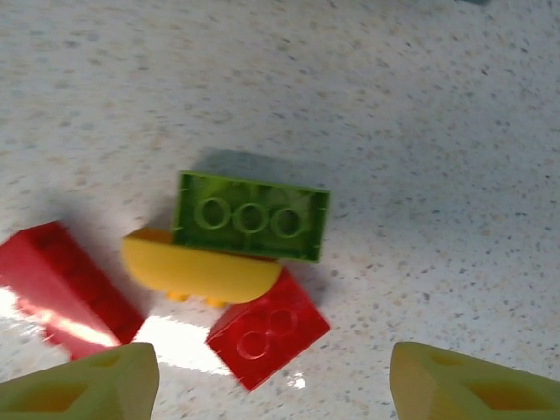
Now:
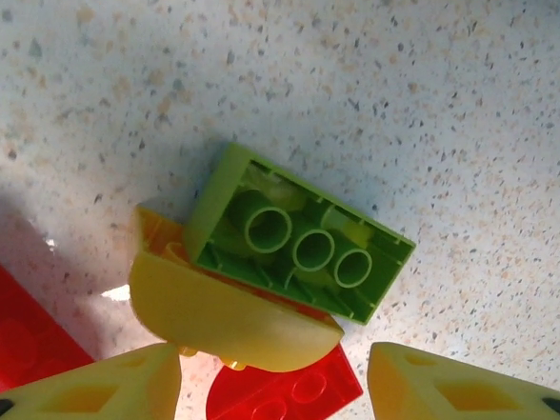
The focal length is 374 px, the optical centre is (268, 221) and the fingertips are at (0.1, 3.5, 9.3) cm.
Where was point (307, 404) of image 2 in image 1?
[284, 337]
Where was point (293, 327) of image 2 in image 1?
[247, 270]
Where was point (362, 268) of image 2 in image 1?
[296, 221]
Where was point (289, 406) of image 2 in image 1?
[269, 338]
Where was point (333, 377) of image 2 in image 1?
[301, 314]
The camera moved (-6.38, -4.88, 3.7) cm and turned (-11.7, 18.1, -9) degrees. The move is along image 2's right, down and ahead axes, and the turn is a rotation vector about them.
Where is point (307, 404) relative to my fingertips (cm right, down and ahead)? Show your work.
In image 1: (284, 337)
Lens distortion: small
With the camera's turn undone = (284, 337) rotated by (11.7, -18.1, 9) degrees = (152, 252)
Parallax in x = 152 - 307 = -155 px
Pixels from centre = 152 - 268 = -116 px
Depth = (focal length * move right - pixels from centre * move ahead) / parallax = (374 * (-6.38) - (-116) * 3.7) / (-155) = (-2386.12 - (-429.2)) / (-155) = -1956.92 / (-155) = 12.6 cm
Right of the camera = (x - centre x) * depth / focal length = (307 - 268) * 12.6 / 374 = 1.3 cm
Down from the camera = (y - centre y) * depth / focal length = (404 - 221) * 12.6 / 374 = 6.2 cm
From the fingertips = (right, down, depth) - fingertips = (1.3, 6.2, 12.6) - (0.1, 3.5, 9.3) = (1.2, 2.7, 3.3) cm
Is that point where the fingertips would close? no
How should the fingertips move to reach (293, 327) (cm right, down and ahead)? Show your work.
In image 1: (247, 270)
Lens distortion: small
With the camera's turn undone = (247, 270) rotated by (11.7, -18.1, 9) degrees = (121, 180)
Parallax in x = 121 - 293 = -172 px
Pixels from centre = 121 - 268 = -147 px
Depth = (focal length * move right - pixels from centre * move ahead) / parallax = (374 * (-6.38) - (-147) * 3.7) / (-172) = (-2386.12 - (-543.9)) / (-172) = -1842.22 / (-172) = 10.7 cm
Right of the camera = (x - centre x) * depth / focal length = (293 - 268) * 10.7 / 374 = 0.7 cm
Down from the camera = (y - centre y) * depth / focal length = (327 - 221) * 10.7 / 374 = 3.0 cm
From the fingertips = (right, down, depth) - fingertips = (0.7, 3.0, 10.7) - (0.1, 3.5, 9.3) = (0.6, -0.5, 1.4) cm
Is that point where the fingertips would close? no
